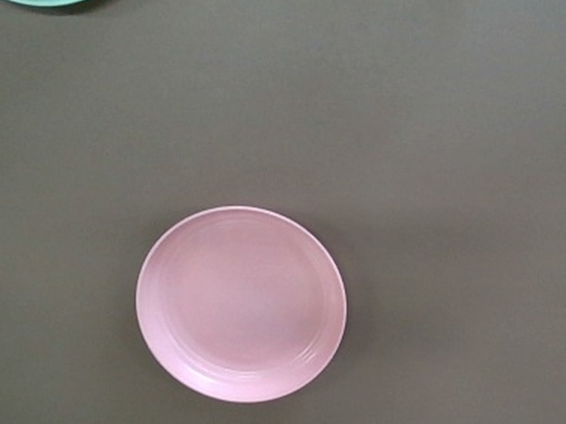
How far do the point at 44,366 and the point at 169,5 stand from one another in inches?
14.74

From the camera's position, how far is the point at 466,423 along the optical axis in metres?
0.583

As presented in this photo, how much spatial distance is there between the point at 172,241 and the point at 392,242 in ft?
0.680

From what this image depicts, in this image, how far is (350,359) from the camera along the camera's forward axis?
0.580m

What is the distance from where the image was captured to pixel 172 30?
53.1 cm

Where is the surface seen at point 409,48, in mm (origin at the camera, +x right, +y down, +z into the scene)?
(113, -144, 515)

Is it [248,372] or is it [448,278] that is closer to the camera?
[448,278]

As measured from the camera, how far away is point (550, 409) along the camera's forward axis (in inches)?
22.50

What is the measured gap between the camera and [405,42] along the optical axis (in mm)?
514

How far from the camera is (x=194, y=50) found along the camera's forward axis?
53.2 cm

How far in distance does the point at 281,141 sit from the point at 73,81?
189 millimetres

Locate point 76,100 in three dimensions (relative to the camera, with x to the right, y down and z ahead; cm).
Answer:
(-18.1, -9.7, 55.1)

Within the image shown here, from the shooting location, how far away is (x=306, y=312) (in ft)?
1.875

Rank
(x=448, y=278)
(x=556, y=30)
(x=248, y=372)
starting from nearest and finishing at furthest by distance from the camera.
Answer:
1. (x=556, y=30)
2. (x=448, y=278)
3. (x=248, y=372)

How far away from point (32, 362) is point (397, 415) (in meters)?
0.380

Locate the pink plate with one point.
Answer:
[241,303]

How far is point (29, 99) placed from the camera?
0.554 m
